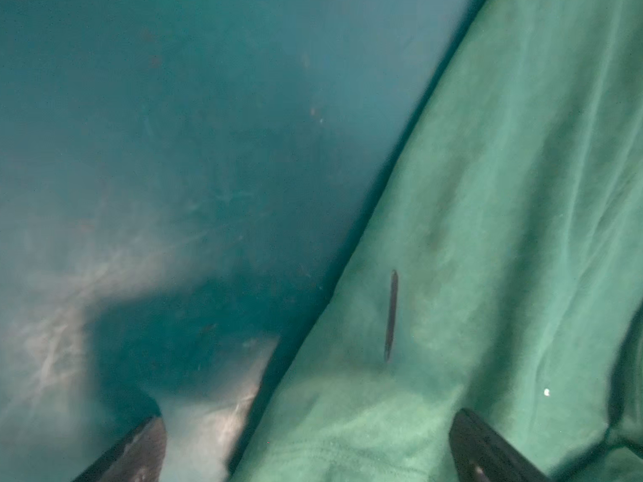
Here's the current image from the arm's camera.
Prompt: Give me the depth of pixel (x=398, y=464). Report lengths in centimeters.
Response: It's 12.7 cm away.

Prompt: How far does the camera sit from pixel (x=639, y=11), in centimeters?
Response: 13.1 cm or so.

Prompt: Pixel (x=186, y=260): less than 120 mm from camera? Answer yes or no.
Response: Yes

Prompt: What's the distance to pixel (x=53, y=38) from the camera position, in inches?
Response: The depth is 2.7 in.

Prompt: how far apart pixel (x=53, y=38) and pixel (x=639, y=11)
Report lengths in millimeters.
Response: roughly 214 mm

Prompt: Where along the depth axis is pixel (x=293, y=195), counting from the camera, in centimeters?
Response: Maybe 9.5 cm.

